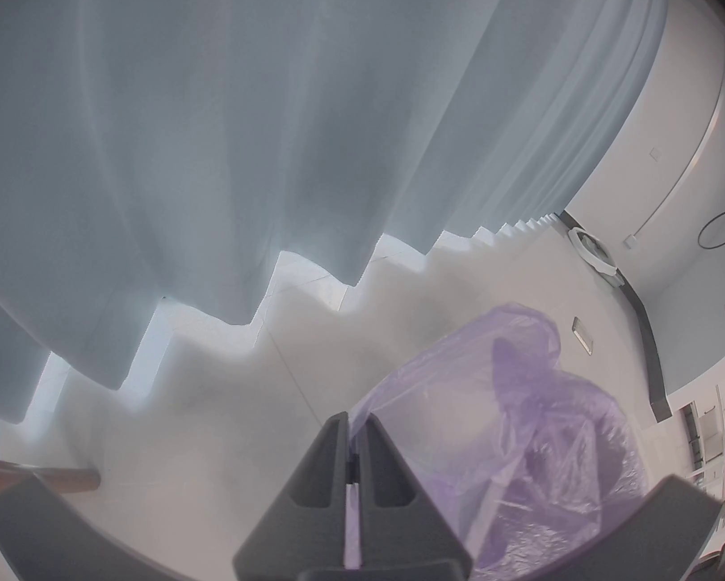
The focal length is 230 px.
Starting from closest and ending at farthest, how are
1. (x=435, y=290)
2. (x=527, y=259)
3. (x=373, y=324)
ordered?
(x=373, y=324) → (x=435, y=290) → (x=527, y=259)

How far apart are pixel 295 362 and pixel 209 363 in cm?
12.2

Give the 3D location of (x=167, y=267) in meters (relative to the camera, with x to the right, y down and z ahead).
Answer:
(-0.222, -0.028, 0.210)

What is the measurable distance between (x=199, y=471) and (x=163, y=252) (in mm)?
255

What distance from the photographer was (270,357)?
11.93 inches

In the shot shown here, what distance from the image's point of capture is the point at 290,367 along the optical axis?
12.00 inches

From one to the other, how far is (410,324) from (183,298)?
380 millimetres

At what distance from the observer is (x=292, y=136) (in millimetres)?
234

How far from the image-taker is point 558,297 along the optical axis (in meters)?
0.693

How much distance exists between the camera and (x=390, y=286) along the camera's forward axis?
1.571 ft

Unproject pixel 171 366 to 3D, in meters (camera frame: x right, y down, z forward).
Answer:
(-0.257, 0.102, 0.241)

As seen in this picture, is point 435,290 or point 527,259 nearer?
point 435,290

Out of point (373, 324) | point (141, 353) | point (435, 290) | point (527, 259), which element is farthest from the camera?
point (527, 259)

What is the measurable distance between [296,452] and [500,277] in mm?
682

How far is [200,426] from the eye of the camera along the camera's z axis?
21.5cm

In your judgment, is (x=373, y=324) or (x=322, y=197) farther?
(x=373, y=324)

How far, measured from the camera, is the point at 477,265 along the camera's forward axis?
0.643 metres

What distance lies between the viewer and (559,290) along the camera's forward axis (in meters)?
0.727

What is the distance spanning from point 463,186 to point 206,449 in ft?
1.946

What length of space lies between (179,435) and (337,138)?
408 mm

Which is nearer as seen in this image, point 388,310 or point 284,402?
point 284,402

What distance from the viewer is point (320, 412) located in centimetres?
28.0

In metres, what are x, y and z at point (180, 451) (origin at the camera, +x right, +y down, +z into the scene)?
(-0.214, 0.191, 0.188)
